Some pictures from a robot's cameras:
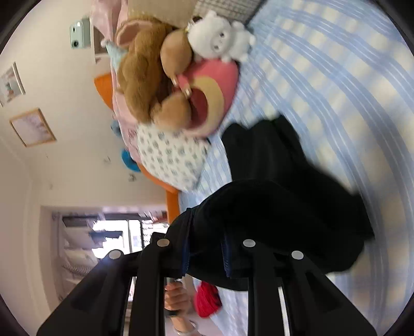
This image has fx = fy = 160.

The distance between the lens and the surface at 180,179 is 80 cm.
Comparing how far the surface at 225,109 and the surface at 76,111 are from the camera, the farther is the surface at 76,111.
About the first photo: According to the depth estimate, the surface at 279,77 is 24 cm from the camera.
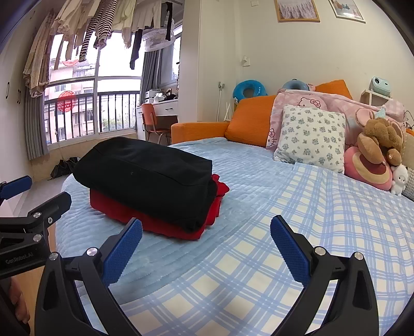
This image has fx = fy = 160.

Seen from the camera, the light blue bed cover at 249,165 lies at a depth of 68 cm.
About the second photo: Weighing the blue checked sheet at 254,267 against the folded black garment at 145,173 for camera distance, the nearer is the blue checked sheet.
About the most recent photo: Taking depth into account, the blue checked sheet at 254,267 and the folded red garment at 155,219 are 19 cm apart.
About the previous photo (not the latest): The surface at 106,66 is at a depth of 65 cm.
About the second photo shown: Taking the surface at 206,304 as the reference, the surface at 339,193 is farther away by 26 cm.
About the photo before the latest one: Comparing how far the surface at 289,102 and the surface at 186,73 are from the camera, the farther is the surface at 186,73.
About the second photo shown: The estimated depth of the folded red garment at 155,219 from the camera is 27 cm.
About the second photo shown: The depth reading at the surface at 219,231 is 30 cm.
